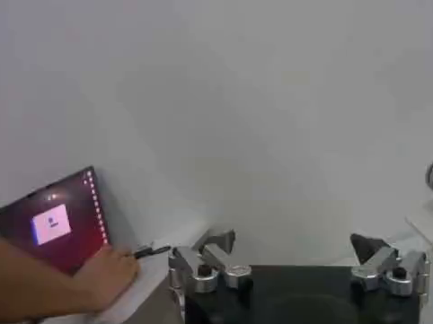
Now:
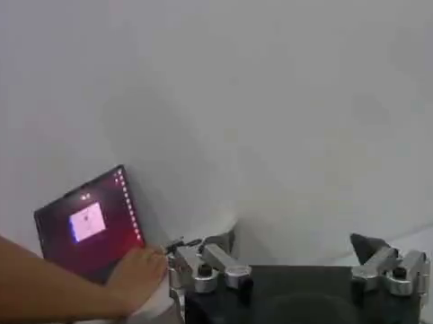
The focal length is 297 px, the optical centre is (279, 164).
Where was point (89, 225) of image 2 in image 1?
[53, 227]
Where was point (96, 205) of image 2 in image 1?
[62, 206]
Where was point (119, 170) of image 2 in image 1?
[88, 172]
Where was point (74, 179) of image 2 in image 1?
[39, 178]
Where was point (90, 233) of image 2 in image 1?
[54, 235]
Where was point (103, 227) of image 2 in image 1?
[68, 229]
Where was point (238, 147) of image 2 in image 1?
[213, 154]
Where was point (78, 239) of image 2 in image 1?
[40, 240]
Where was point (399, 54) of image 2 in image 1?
[374, 73]
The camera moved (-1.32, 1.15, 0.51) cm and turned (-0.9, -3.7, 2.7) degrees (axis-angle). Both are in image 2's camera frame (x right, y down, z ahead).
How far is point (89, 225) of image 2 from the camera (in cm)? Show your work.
In image 1: (53, 227)
Lens distortion: small
Corrected for the turn = (53, 227) rotated by (0.9, 3.7, -2.7) degrees = (85, 229)
Shift in x = 85 - 89 = -4 px, too small to triangulate
Depth ~ 81.5 cm
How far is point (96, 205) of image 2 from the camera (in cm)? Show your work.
In image 1: (62, 206)
Lens distortion: small
Corrected for the turn = (62, 206) rotated by (0.9, 3.7, -2.7) degrees = (93, 209)
Shift in y = 209 - 205 = 4 px, too small to triangulate
Depth ~ 80.9 cm
